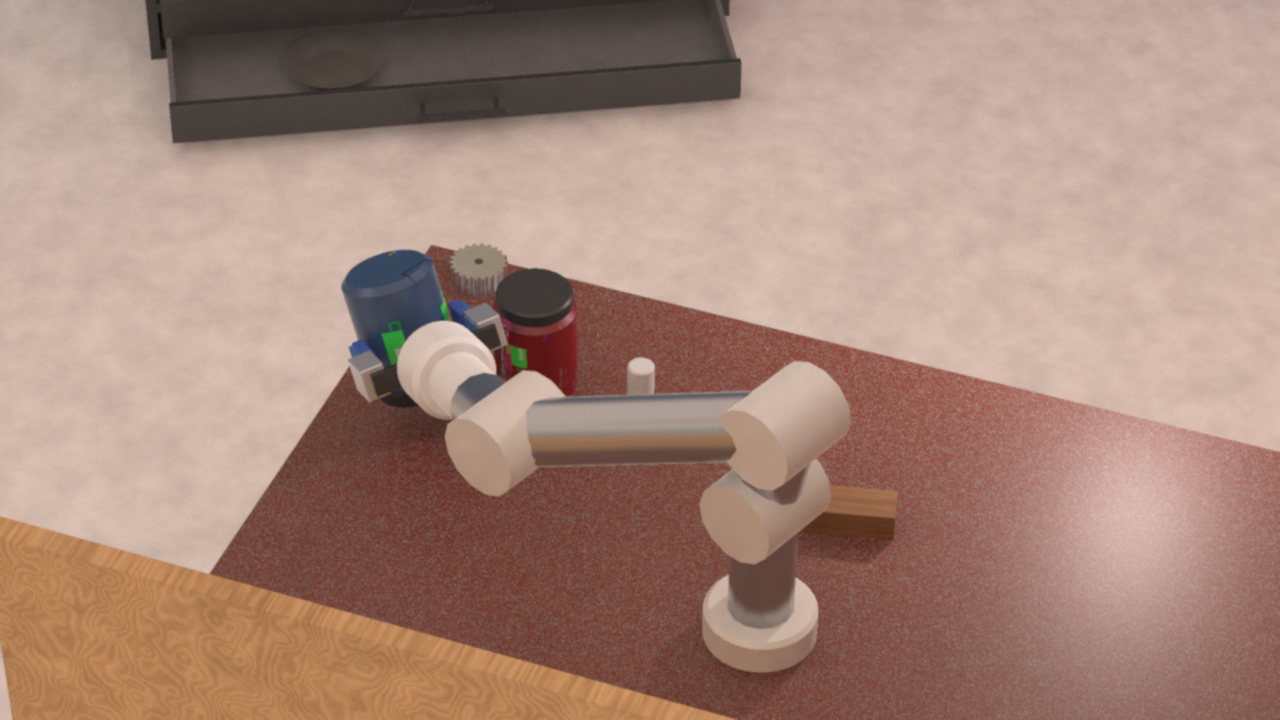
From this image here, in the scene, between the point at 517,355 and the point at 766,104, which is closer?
the point at 517,355

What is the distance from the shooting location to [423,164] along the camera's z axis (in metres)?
4.89

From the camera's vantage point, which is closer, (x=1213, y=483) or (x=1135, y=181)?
(x=1213, y=483)

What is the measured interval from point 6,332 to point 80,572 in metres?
2.12

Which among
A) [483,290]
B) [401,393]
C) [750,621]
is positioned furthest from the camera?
[483,290]

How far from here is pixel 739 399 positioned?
9.019ft

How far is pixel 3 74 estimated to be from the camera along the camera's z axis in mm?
5050

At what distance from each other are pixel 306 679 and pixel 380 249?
2.26 meters

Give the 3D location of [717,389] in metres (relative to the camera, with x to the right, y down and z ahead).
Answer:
(0.071, 0.027, 3.163)

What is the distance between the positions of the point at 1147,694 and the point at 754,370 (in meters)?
0.52

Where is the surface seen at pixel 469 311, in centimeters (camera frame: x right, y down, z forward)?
(-15.0, -4.3, 302.9)

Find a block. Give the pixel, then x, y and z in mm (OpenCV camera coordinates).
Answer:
[857, 513], at (190, 134, 3000)

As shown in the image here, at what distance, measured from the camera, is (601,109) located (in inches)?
195.70

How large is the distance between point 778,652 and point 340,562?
1.306 ft

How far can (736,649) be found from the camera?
2.87 metres

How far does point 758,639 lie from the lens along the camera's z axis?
286.8 cm

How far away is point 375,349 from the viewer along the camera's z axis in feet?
9.97

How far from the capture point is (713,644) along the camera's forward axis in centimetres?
289.1
